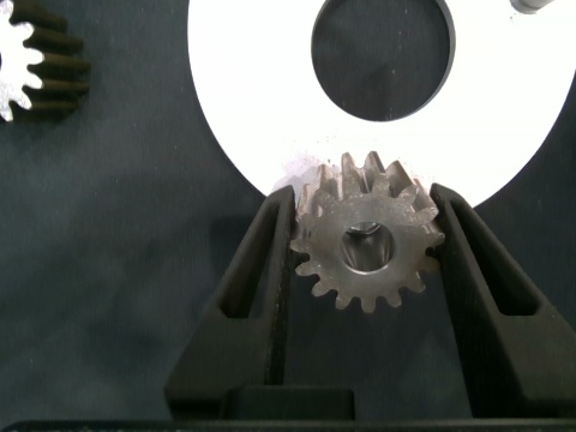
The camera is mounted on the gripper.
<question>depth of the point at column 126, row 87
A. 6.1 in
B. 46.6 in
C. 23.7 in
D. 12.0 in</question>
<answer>A</answer>
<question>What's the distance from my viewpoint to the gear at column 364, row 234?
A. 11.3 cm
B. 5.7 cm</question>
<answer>A</answer>
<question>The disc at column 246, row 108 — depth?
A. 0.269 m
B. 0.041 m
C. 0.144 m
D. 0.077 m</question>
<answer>C</answer>
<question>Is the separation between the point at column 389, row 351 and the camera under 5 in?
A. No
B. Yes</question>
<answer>A</answer>
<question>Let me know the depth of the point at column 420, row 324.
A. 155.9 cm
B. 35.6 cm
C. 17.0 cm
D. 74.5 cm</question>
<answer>C</answer>
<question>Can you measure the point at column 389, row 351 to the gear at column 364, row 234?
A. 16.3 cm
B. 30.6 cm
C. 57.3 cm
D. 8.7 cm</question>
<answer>D</answer>
